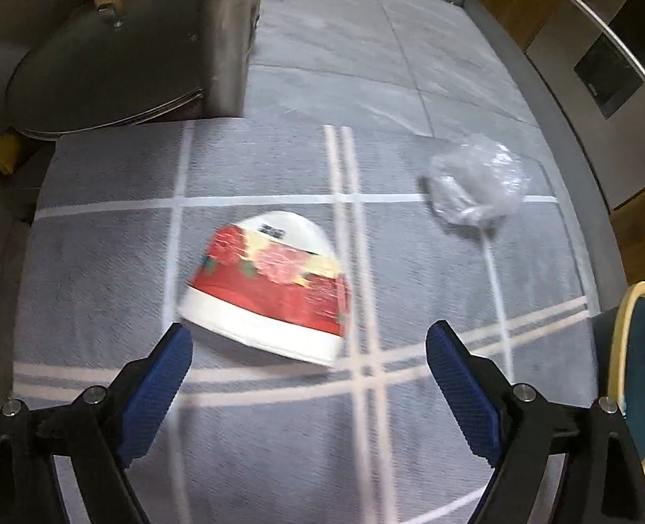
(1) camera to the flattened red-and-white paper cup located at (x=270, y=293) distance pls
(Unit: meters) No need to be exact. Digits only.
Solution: 0.17
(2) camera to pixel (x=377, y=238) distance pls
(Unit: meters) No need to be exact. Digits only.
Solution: 0.24
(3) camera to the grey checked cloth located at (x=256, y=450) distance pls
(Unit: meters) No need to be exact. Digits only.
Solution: 0.17
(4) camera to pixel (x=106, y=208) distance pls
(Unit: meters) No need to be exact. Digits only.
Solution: 0.19
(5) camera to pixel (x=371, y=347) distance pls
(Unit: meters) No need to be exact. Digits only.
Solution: 0.21
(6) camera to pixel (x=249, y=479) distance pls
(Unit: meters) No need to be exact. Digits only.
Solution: 0.16
